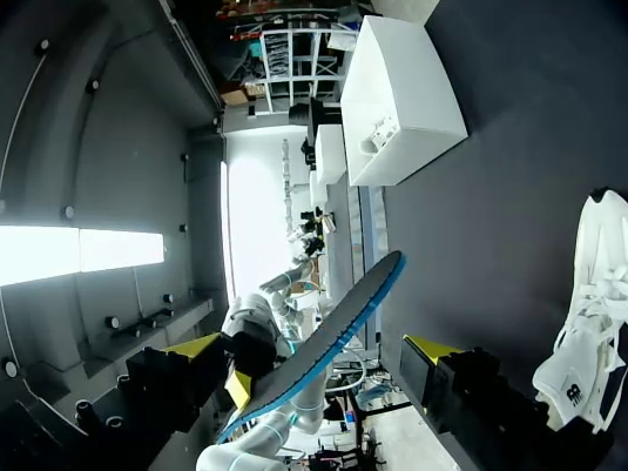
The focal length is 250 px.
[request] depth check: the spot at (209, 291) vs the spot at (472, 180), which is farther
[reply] the spot at (209, 291)
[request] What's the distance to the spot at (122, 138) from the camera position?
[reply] 2.40 m
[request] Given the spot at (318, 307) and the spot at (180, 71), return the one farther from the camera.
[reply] the spot at (318, 307)
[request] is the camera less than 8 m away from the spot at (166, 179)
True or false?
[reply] true
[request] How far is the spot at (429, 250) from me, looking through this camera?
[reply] 0.54 m
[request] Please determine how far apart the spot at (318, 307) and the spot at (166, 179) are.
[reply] 3.67 m
